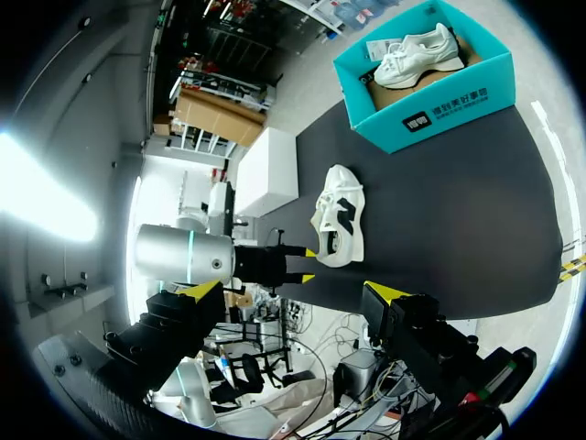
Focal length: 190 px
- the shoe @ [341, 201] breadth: 12.6 centimetres
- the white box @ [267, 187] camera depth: 69.1 centimetres
